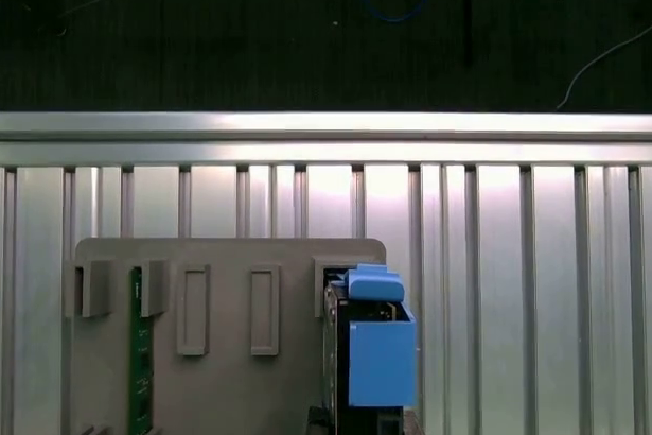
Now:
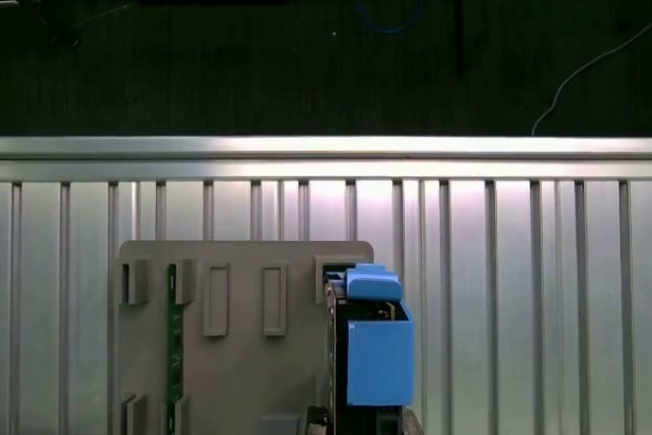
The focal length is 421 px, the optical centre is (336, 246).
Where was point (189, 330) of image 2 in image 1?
[160, 348]
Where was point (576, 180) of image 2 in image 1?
[629, 166]
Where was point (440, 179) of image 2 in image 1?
[466, 164]
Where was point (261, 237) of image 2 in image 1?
[249, 233]
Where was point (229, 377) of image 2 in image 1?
[209, 405]
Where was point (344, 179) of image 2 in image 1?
[349, 164]
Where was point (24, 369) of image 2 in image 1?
out of view
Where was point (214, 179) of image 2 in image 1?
[192, 164]
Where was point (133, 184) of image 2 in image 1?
[93, 169]
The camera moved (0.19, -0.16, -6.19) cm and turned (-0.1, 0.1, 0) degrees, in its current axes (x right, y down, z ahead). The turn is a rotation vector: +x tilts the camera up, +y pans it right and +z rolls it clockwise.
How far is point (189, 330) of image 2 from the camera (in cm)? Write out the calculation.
Match in image 1: (160, 348)
Lens distortion: small
Corrected for the turn = (160, 348) rotated by (0.1, -0.1, 0) degrees = (159, 347)
Shift in x = 159 - 189 = -30 px
Pixels from centre = 159 - 336 = -177 px
Depth = (focal length * move right - pixels from centre * move ahead) / shift = (421 * 0.19 - (-177) * (-6.19)) / (-30) = (79.99 - 1095.63) / (-30) = -1015.64 / (-30) = 33.9 cm
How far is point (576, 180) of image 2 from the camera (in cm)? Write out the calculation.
Match in image 1: (629, 166)
Lens distortion: small
Corrected for the turn = (629, 166) rotated by (0.1, -0.1, 0) degrees = (628, 165)
Shift in x = 628 - 576 = 52 px
Pixels from centre = 628 - 336 = 292 px
Depth = (focal length * move right - pixels from centre * move ahead) / shift = (421 * 0.19 - 292 * (-6.19)) / 52 = (79.99 - (-1807.48)) / 52 = 1887.47 / 52 = 36.3 cm
